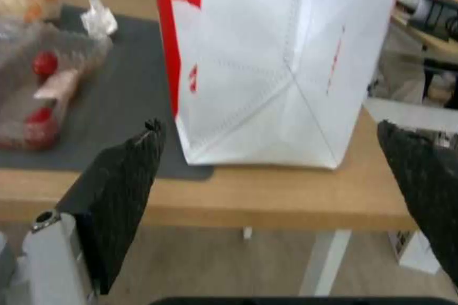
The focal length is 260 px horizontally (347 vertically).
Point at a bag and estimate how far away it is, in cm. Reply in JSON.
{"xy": [273, 44], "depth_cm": 26.7}
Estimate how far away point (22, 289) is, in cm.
6.4
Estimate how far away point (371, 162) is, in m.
0.396
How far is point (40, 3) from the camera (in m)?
0.433
